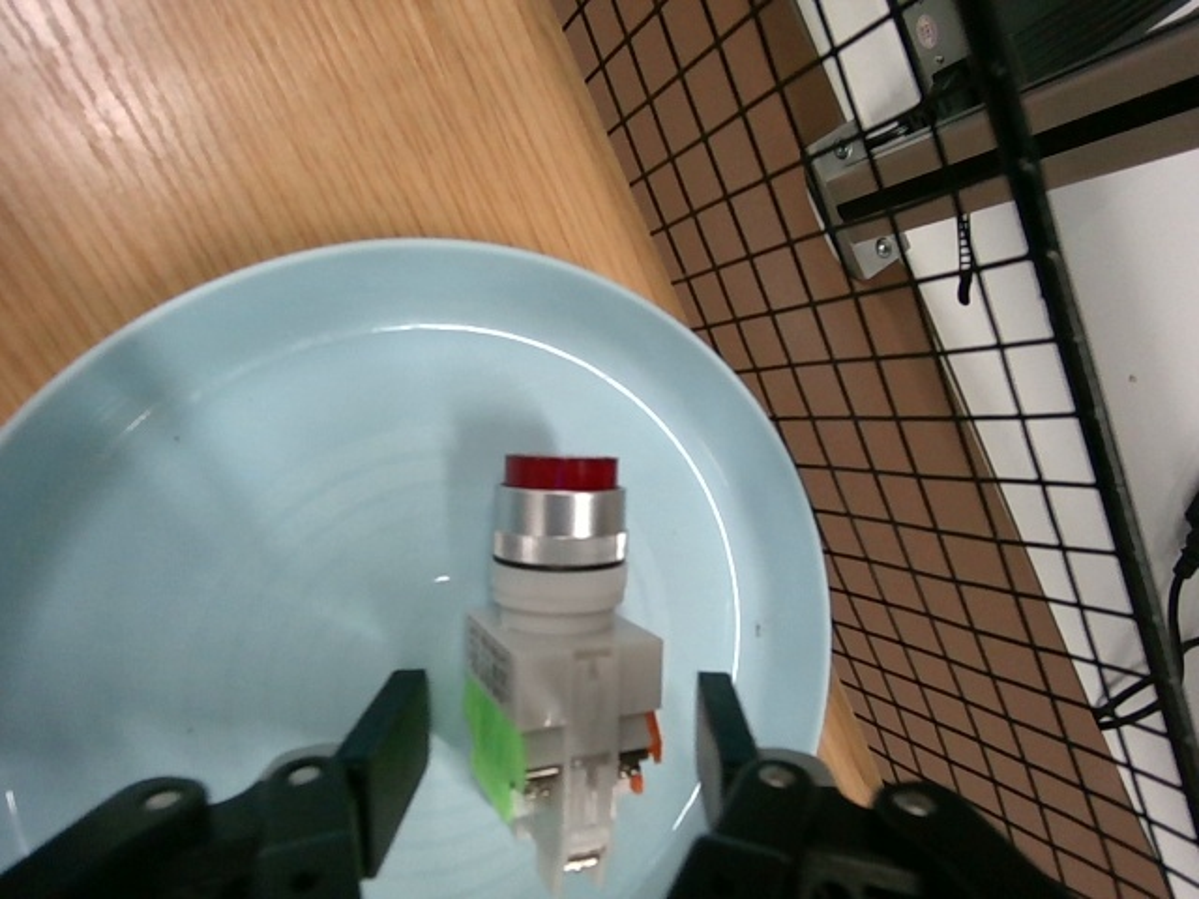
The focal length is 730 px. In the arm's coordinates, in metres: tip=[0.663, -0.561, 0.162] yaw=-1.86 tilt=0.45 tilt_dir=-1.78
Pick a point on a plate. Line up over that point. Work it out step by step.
Plate: pixel (248, 491)
Spot straight below the gripper: (559, 732)
Offset right in the picture ≈ -0.061 m
Offset up in the picture ≈ 0.058 m
Picture right, in the arm's axes = (cos(yaw), sin(yaw)) = (cos(-1.86), sin(-1.86)) = (-0.285, -0.958)
Picture up, in the arm's axes = (-sin(yaw), cos(yaw)) = (0.958, -0.285)
Move = offset right × picture right + offset up × picture up = -0.061 × (-0.285, -0.958) + 0.058 × (0.958, -0.285) = (0.073, 0.042) m
Goal = tip + move = (0.663, -0.561) + (0.073, 0.042) = (0.736, -0.519) m
Length of the move = √(0.073² + 0.042²) = 0.084 m
Already lined up (within 0.02 m)? 0.084 ≥ 0.02, so no
